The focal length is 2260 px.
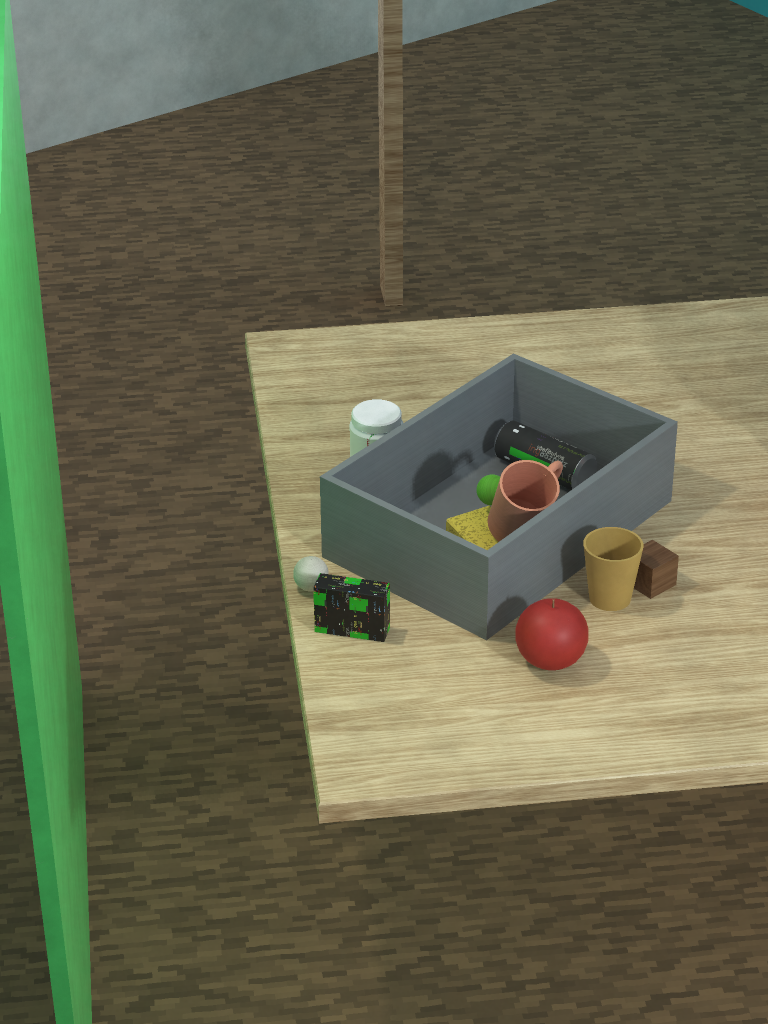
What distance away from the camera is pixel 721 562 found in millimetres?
2782

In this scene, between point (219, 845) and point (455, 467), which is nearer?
point (455, 467)

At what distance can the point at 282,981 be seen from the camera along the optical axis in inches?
120.77

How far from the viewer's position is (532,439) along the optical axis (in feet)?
9.561

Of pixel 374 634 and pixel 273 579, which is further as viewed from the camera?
pixel 273 579

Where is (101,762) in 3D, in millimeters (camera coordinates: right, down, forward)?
(-430, 381, 3442)

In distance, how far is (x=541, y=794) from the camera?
2.457 metres

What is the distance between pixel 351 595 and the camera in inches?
103.39

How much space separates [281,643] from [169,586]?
251 mm

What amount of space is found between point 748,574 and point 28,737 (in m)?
0.939

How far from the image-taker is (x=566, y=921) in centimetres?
315.8

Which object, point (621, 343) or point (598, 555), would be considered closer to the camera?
point (598, 555)

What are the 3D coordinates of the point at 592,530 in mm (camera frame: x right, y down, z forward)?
(254, 23, 2758)

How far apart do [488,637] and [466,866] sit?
69.5 centimetres

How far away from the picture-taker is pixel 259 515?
398.3 cm

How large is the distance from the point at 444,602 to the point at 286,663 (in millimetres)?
998

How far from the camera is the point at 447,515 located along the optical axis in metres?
2.864
